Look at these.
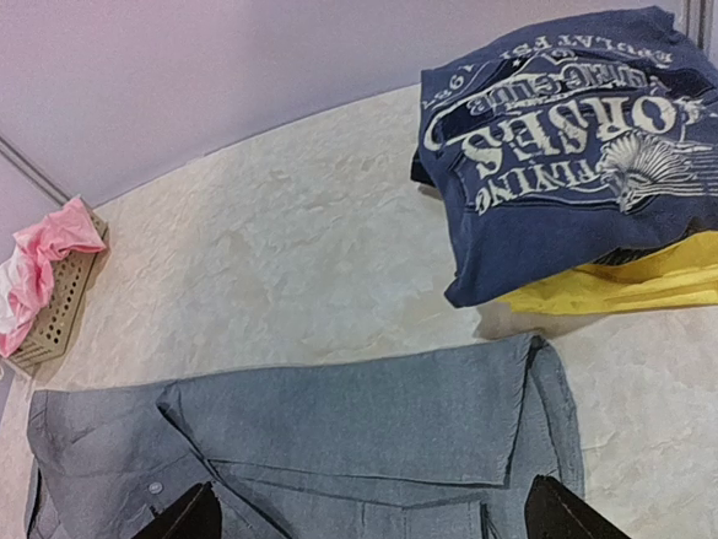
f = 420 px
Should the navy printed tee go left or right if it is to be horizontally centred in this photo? Left
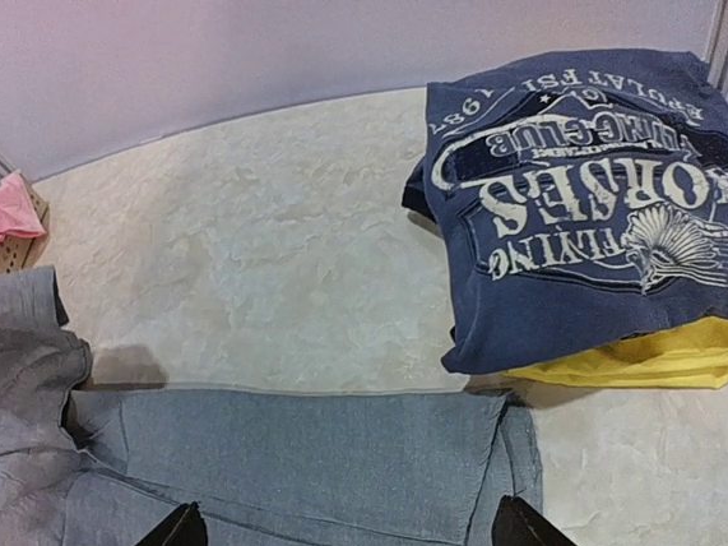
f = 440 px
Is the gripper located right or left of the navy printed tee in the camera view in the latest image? Left
